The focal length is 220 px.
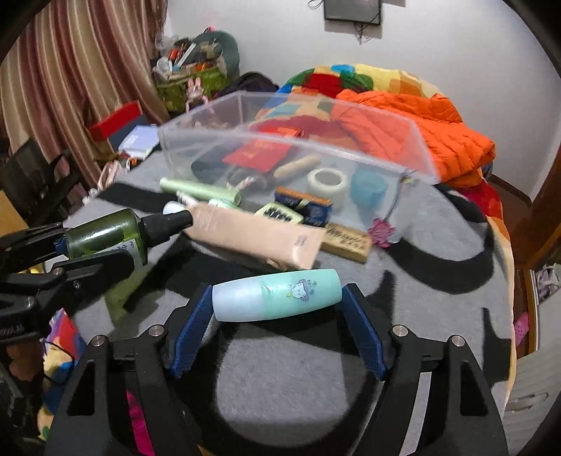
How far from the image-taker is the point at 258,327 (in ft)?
0.417

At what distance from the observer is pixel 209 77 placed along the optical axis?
1343 millimetres

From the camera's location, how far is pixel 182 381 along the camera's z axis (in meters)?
0.100

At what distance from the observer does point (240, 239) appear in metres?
0.148

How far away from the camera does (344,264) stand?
0.159m

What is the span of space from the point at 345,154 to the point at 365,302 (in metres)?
0.096

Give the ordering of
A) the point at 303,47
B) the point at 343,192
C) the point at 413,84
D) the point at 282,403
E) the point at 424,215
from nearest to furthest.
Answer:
1. the point at 282,403
2. the point at 343,192
3. the point at 424,215
4. the point at 413,84
5. the point at 303,47

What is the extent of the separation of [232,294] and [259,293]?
1.5 cm

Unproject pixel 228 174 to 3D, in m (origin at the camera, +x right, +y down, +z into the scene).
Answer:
(-0.044, -0.055, 0.196)

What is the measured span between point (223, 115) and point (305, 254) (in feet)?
0.801

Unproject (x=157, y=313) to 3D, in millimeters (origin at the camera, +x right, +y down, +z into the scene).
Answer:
(-85, 58, 131)

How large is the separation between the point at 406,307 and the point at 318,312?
0.223 feet

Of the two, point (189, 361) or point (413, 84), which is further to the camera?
point (413, 84)

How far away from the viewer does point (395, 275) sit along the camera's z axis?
150 mm

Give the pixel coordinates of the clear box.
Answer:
(288, 140)

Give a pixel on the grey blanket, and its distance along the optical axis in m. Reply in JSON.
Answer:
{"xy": [438, 246], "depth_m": 0.167}

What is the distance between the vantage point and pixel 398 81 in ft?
1.920

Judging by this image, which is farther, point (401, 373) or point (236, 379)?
point (236, 379)

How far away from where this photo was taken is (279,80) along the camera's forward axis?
4.877ft

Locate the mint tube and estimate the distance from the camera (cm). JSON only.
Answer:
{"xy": [277, 295], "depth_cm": 10.9}
